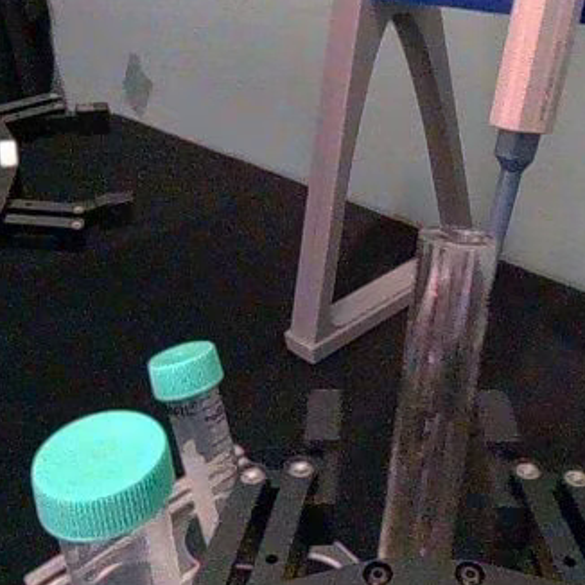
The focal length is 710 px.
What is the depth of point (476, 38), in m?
0.48
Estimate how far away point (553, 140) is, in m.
0.47
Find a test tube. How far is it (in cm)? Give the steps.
Pixel: (454, 255)
Endpoints: (398, 389), (473, 399)
Apparent size = √((473 - 398)² + (399 - 389)²) = 76 px
Physical size ≈ 1.8 cm
Distance from the camera = focal length · physical size / apparent size = 710 · 1.8 / 76 = 16.8 cm
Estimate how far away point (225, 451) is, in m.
0.24
